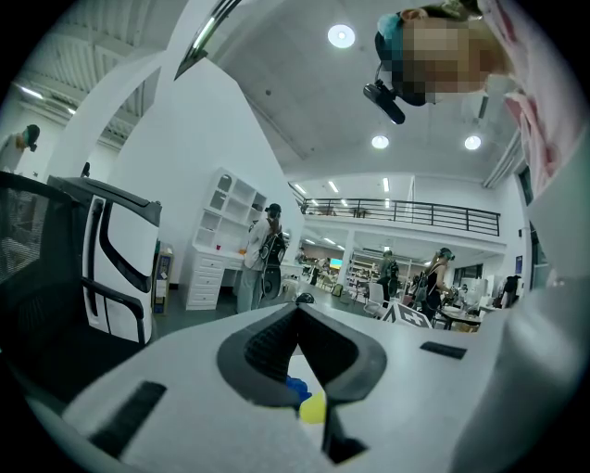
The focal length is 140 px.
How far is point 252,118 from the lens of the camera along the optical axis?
2078 millimetres

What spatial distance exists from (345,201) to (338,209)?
47.3 cm

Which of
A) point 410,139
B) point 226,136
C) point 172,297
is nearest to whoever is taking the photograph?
point 172,297

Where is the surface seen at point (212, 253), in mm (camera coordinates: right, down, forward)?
(-976, 205, 1507)

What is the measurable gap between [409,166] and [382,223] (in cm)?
267.1

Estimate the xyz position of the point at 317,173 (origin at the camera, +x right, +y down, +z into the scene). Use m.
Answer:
(1.036, -2.923, 6.131)

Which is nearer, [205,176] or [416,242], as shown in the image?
[205,176]

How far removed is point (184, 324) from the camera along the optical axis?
3.449ft

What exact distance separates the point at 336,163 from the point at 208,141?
5425 mm

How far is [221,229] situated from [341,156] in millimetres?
5847

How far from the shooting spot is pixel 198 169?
5.306 ft

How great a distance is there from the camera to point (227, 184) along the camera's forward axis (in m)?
1.867

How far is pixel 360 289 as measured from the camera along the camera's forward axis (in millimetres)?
4106

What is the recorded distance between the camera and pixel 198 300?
1392 millimetres

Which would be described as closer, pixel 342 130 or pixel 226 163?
pixel 226 163

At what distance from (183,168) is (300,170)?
5.958 meters

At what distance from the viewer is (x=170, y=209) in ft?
4.704

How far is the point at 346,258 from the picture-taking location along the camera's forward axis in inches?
182.08

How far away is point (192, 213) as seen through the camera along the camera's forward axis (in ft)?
5.486

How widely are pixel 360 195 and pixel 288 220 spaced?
16.990ft

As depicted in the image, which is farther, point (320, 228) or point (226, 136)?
point (320, 228)

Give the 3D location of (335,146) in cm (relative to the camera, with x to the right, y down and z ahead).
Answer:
(179.0, -397.4, 536.0)

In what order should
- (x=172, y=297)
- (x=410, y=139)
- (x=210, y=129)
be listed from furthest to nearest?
(x=410, y=139) → (x=210, y=129) → (x=172, y=297)
